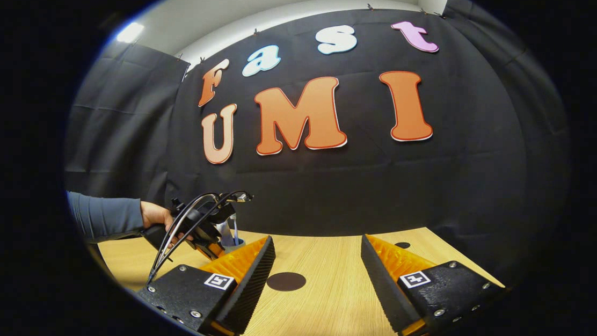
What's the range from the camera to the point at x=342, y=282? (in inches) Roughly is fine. I'd say 13 inches.
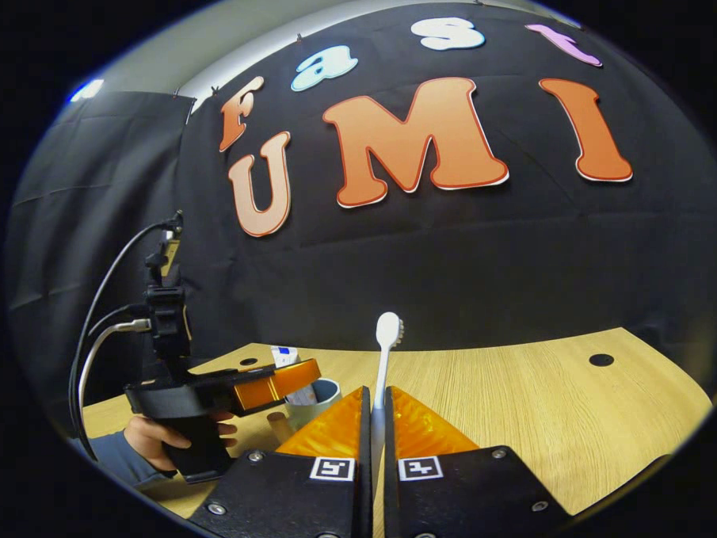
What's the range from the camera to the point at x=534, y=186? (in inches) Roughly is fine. I'd say 15 inches.
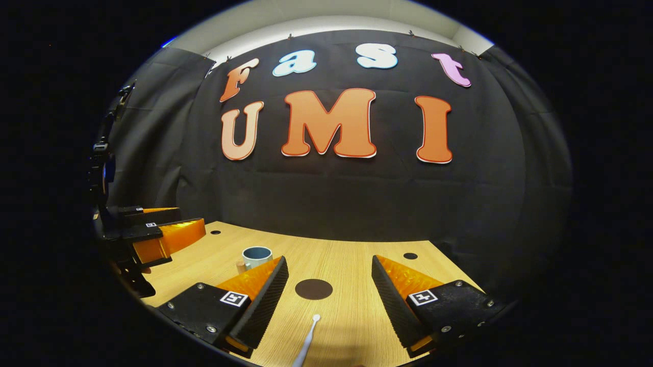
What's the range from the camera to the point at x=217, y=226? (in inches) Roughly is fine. I'd say 27 inches.
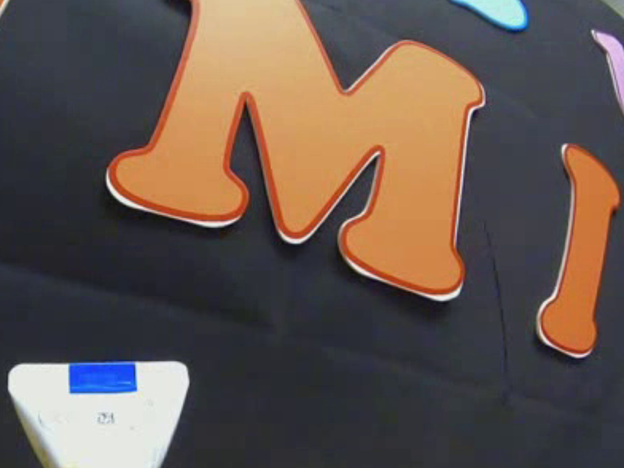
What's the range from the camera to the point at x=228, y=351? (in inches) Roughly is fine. I'd say 18 inches.
